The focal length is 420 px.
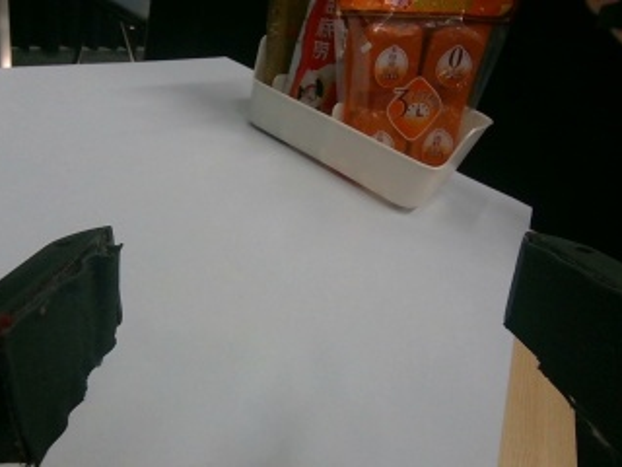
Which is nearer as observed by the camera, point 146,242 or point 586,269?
point 586,269

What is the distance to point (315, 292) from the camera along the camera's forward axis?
27.3 cm

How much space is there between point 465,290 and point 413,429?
15.4cm

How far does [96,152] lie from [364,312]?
23.5 centimetres

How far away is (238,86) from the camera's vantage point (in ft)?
1.87

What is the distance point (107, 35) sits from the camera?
231.7cm

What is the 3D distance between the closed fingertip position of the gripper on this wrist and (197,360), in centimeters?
11.4

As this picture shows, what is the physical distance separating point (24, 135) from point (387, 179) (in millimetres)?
307

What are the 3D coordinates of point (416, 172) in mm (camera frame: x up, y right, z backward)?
(55, 94, -388)

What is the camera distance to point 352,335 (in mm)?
253

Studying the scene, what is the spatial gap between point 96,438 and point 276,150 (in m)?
0.33

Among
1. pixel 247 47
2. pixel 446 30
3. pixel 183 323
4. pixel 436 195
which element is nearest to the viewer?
pixel 183 323

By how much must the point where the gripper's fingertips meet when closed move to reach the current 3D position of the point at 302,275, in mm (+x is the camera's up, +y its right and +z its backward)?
(-20, -6, -169)

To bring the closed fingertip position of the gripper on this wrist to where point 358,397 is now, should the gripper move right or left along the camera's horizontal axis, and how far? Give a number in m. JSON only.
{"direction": "right", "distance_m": 0.024}

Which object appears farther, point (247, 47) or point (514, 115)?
point (247, 47)

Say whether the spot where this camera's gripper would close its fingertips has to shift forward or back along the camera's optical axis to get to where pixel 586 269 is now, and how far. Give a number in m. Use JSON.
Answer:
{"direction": "back", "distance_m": 0.036}

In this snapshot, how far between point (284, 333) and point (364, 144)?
0.23 meters

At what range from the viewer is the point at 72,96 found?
379 mm

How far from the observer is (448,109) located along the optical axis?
16.08 inches

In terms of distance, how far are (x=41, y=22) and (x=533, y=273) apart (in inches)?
102.51

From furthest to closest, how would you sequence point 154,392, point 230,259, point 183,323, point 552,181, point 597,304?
point 552,181
point 230,259
point 183,323
point 154,392
point 597,304

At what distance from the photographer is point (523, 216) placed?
1.735ft

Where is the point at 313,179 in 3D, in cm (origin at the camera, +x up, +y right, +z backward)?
(5.2, 0.2, -41.0)

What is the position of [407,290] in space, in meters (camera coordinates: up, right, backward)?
(-0.041, 0.069, -0.312)

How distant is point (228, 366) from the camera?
0.666 ft

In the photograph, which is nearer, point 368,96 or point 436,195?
point 368,96

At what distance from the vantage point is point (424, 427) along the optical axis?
21.8cm
